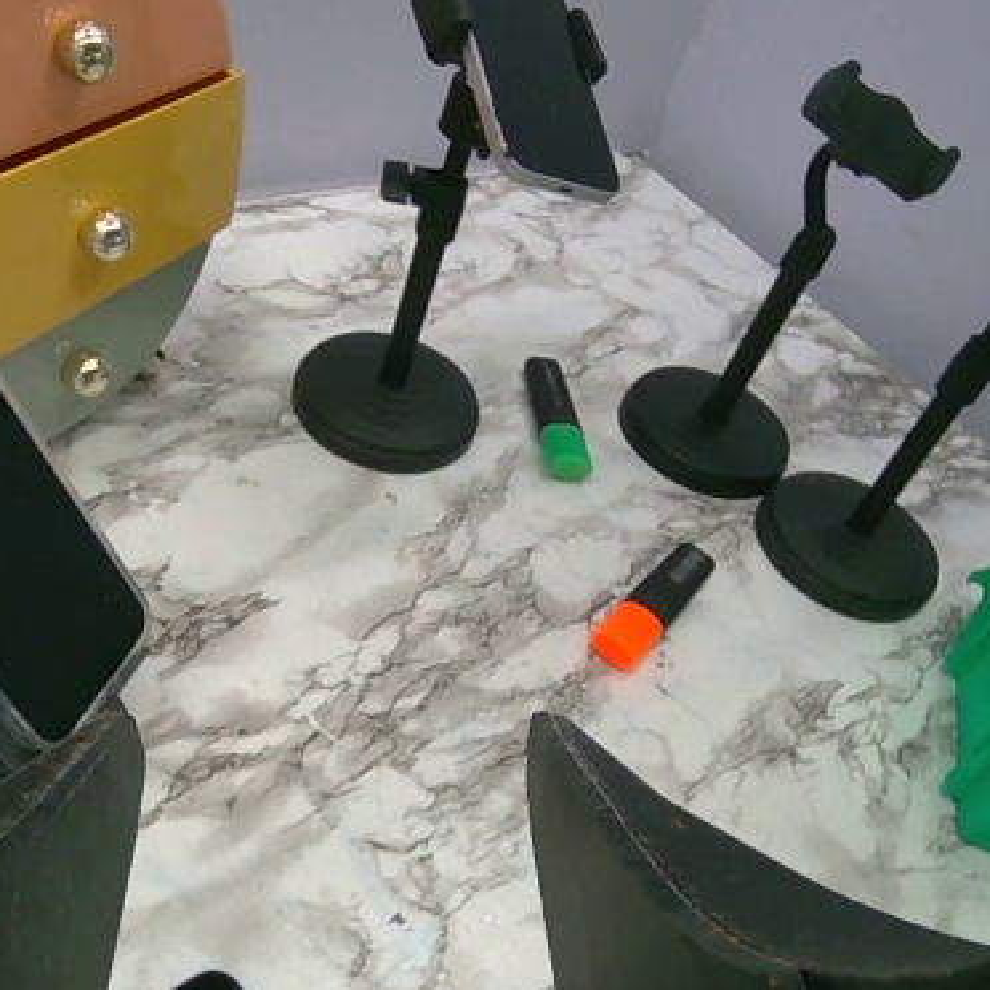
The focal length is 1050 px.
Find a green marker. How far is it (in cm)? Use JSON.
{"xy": [565, 448], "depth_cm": 61.6}
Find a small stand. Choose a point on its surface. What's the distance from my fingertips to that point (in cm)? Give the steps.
Where the fingertips would meet: pixel (334, 739), depth ~ 14.9 cm
Small stand: pixel (695, 427), depth ~ 65.6 cm
Ahead = object depth - fingertip depth = 65.6 - 14.9 = 50.7 cm
Right of the fingertips ~ 20.5 cm
Down from the fingertips ~ -13.2 cm
Straight-line distance = sqrt(ahead**2 + right**2 + down**2) = sqrt(50.7**2 + 20.5**2 + (-13.2)**2) = 56.3 cm
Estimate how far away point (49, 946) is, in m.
0.10
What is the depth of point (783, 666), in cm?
56.2
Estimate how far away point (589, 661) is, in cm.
53.4
